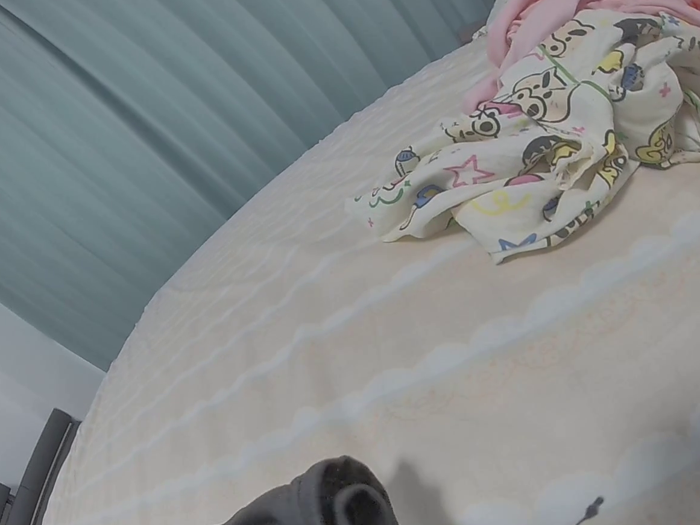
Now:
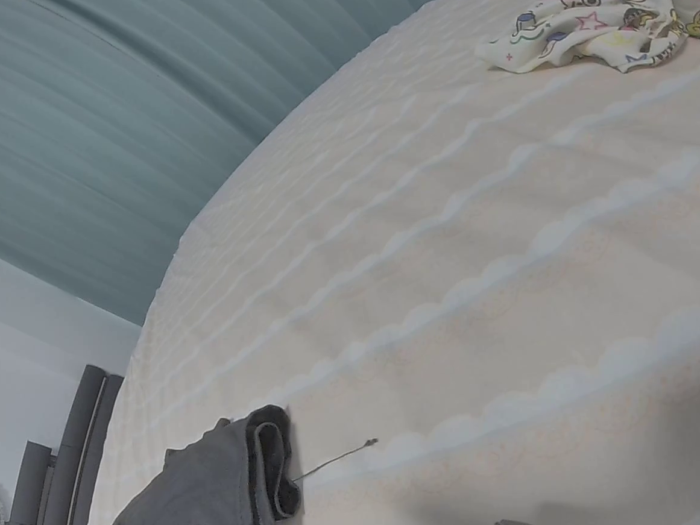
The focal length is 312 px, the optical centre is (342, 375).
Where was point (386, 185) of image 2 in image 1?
[225, 382]
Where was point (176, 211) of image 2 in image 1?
[149, 270]
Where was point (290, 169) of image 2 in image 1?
[209, 287]
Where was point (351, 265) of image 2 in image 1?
[177, 476]
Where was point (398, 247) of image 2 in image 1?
[199, 483]
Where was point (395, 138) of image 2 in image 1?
[260, 308]
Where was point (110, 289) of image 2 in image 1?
[83, 334]
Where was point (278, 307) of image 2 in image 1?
[139, 480]
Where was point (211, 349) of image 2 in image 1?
[108, 481]
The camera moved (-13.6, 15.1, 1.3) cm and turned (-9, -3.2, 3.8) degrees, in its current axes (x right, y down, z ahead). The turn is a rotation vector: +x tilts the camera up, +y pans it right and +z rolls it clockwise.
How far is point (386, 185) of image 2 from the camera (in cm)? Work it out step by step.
Same point in image 1: (225, 382)
Lens distortion: too large to triangulate
Estimated depth ≈ 27.0 cm
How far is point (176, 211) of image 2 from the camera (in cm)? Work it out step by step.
Same point in image 1: (149, 270)
Lens distortion: too large to triangulate
Estimated depth ≈ 150.7 cm
